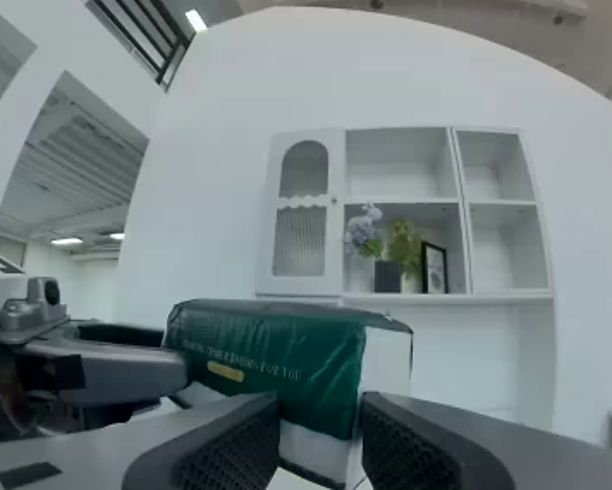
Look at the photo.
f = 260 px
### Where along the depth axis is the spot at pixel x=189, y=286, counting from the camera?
1.23 m

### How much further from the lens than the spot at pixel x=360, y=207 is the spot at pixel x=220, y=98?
0.70 m

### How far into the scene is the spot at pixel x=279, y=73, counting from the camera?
1.49 m

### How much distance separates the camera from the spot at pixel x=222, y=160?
1.39 m

